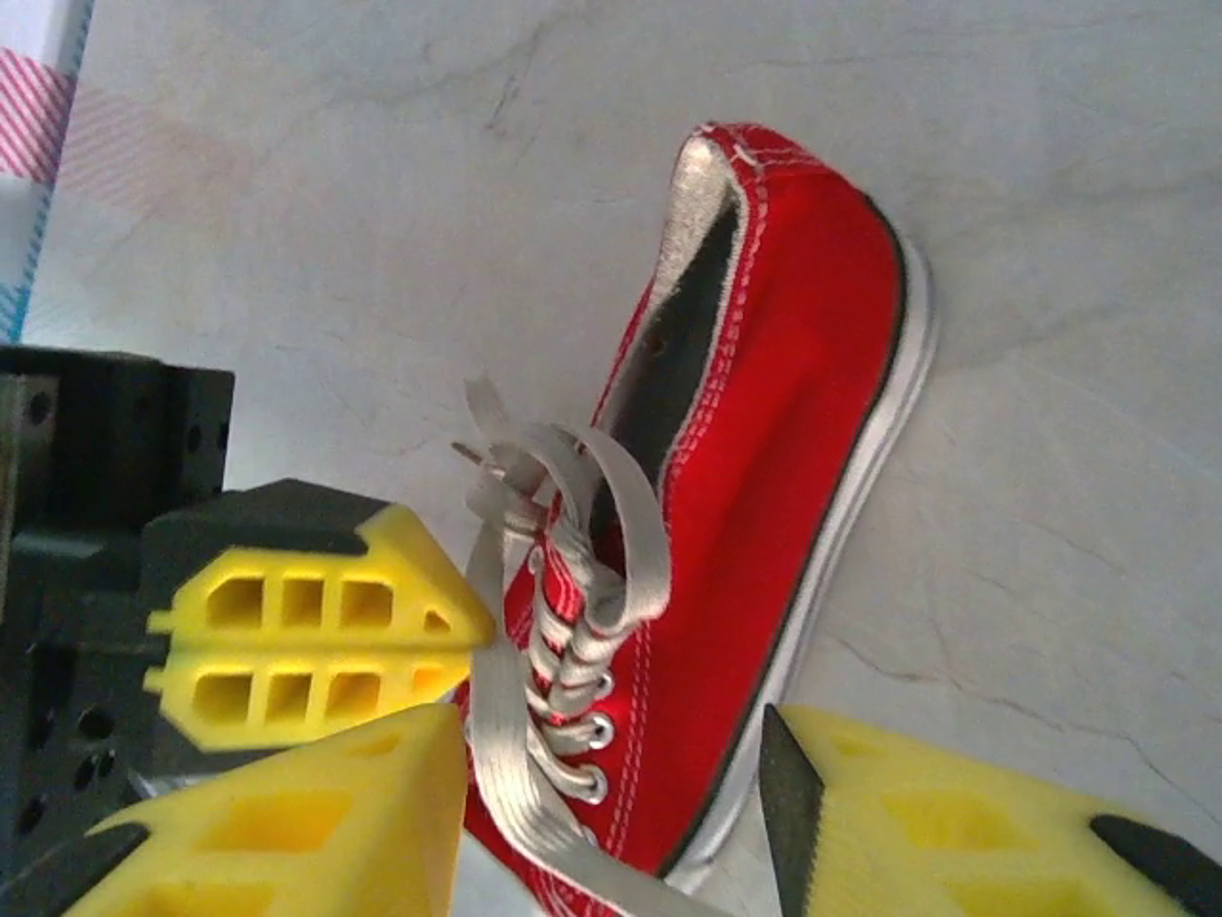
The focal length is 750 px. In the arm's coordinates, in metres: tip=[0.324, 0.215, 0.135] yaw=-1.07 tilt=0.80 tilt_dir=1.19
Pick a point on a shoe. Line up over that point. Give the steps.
Shoe: pixel (802, 480)
Where the gripper would land: (872, 643)
Gap right in the image ≈ -0.004 m
Gap up in the image ≈ 0.040 m
Image right, in the arm's axes = (cos(yaw), sin(yaw)) = (cos(-1.07), sin(-1.07)) = (0.480, -0.877)
Image up, in the arm's axes = (-sin(yaw), cos(yaw)) = (0.877, 0.480)
Move = gap right × image right + gap up × image up = -0.004 × (0.480, -0.877) + 0.040 × (0.877, 0.480) = (0.033, 0.023) m
Goal = tip + move = (0.324, 0.215) + (0.033, 0.023) = (0.357, 0.238) m
Length of the move = √(0.033² + 0.023²) = 0.040 m
Lined up already (within 0.02 m)? 0.040 ≥ 0.02, so no
